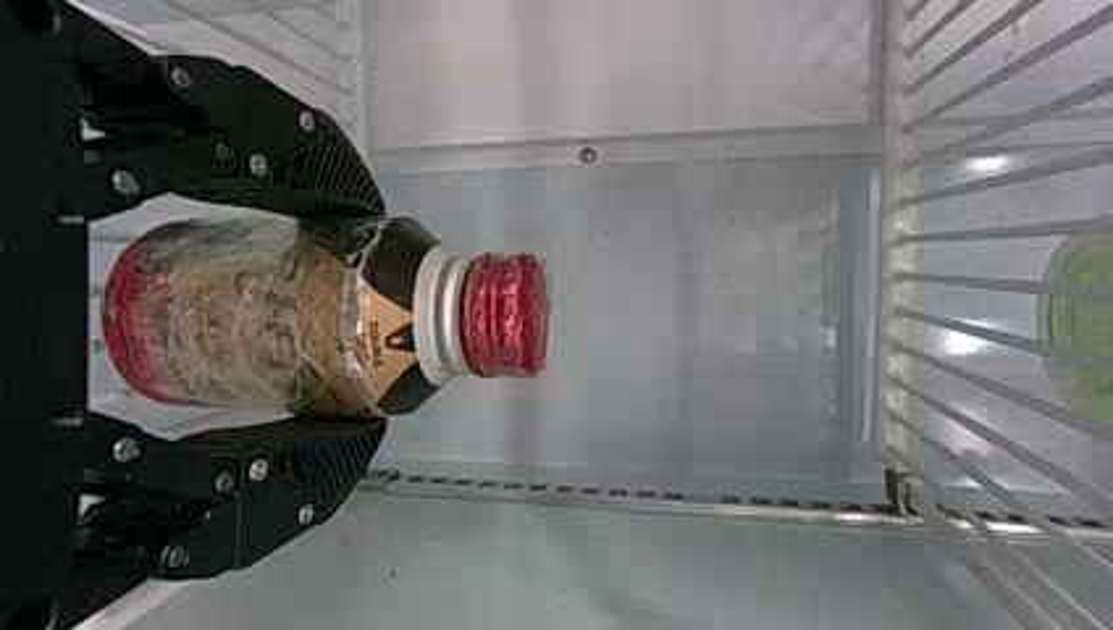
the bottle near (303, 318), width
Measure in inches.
2.3 inches.
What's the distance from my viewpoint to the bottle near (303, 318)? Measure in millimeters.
165 millimeters.
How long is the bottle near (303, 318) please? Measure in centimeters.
13.9 centimeters.
